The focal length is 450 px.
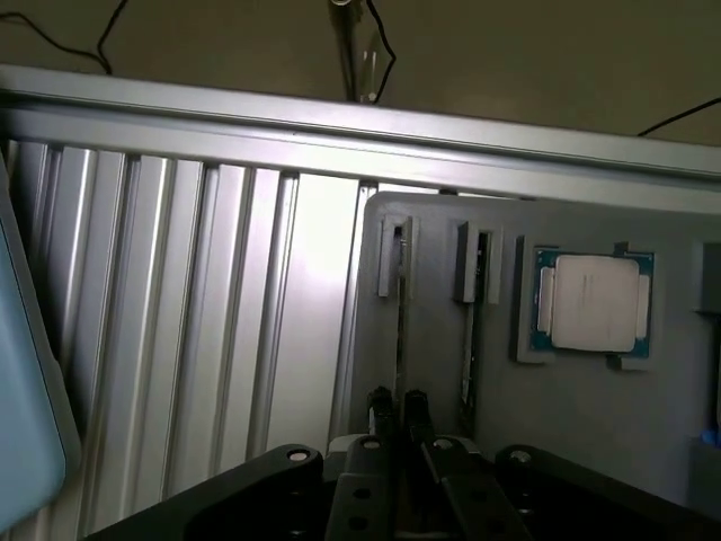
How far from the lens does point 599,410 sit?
208 millimetres

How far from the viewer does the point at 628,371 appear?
0.21 m

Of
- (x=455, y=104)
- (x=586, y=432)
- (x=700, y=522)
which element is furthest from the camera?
(x=455, y=104)

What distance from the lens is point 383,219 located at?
8.24 inches

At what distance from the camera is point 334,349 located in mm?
216

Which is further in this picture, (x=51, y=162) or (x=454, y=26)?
(x=454, y=26)

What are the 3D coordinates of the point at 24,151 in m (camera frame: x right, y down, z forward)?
(-0.166, -0.062, 0.218)

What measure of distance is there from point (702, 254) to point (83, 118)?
1.006 ft

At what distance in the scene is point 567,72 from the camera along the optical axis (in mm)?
1076

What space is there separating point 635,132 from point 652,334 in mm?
1094

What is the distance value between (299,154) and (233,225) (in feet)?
0.15

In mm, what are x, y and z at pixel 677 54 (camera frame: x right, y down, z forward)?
(782, -544, 1079)

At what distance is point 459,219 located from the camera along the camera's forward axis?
0.21 m

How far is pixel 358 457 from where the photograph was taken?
0.10 meters

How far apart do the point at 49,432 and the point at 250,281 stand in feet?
0.34

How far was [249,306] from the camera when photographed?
21.7 centimetres

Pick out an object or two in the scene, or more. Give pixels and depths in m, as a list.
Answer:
- ram (401, 331): 0.209 m
- grey holder (586, 451): 0.207 m

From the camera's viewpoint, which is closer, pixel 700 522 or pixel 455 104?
pixel 700 522
